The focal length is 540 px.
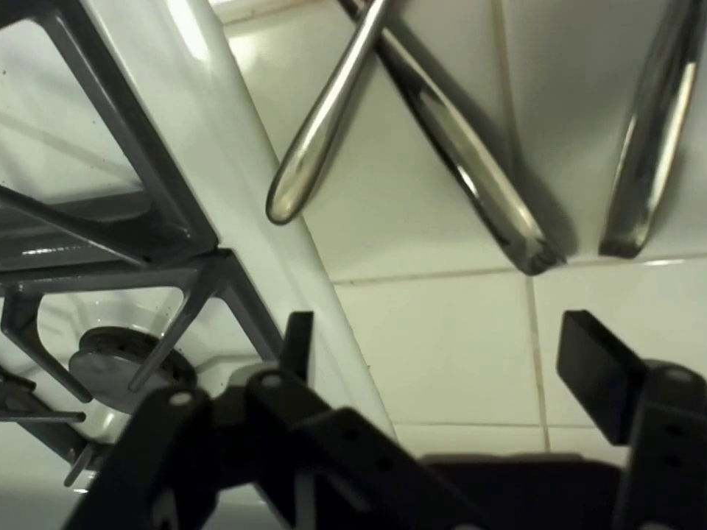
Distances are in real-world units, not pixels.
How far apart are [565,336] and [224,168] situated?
0.140 m

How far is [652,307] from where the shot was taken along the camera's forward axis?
214 mm

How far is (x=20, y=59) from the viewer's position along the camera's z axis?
23.0 cm

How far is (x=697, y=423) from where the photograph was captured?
0.096 m

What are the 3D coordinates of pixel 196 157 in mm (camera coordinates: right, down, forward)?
(-63, -43, 214)

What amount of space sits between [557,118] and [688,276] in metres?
0.084

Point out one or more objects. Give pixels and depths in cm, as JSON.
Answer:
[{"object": "separate handle", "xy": [654, 139], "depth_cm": 16.5}, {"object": "broader handle", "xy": [470, 159], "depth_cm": 18.3}, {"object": "slim rounded handle", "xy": [324, 133], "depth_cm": 18.8}]

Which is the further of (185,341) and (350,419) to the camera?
(185,341)

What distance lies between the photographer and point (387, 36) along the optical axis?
16.1cm

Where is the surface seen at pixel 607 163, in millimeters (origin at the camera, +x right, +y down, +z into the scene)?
(82, -33, 177)

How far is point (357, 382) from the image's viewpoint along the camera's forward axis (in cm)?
30.3

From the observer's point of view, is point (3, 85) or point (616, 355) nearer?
point (616, 355)

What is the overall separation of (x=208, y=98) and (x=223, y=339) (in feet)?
0.636

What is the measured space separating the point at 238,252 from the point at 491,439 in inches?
6.92

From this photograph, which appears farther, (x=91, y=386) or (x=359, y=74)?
(x=91, y=386)

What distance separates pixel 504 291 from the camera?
0.225 m

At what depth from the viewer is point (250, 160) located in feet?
0.680

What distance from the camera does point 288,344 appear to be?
0.137 metres
